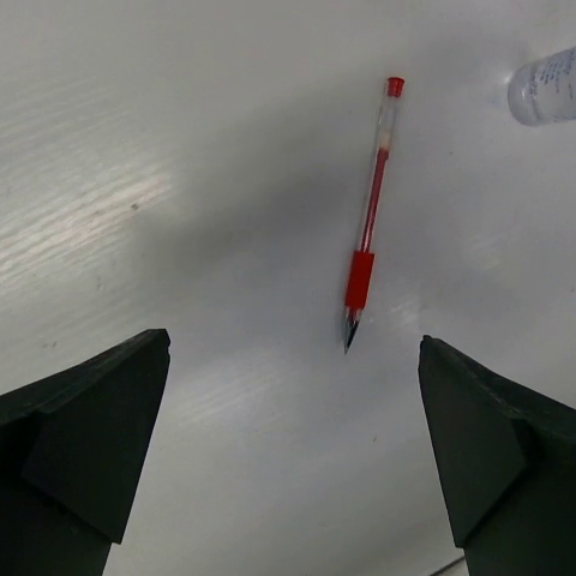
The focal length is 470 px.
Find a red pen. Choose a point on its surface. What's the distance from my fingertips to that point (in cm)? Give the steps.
Where the fingertips would meet: at (290, 345), depth ~ 14.9 cm
Red pen: at (361, 269), depth ~ 23.8 cm
Forward = object depth - fingertip depth = 23.8 - 14.9 = 8.9 cm
Right of the fingertips ~ 3.2 cm
Down from the fingertips ~ -2.8 cm
Total distance = sqrt(forward**2 + right**2 + down**2) = sqrt(8.9**2 + 3.2**2 + (-2.8)**2) = 9.9 cm
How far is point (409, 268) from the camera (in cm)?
25.0
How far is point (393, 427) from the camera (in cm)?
27.0
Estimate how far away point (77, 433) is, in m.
0.093
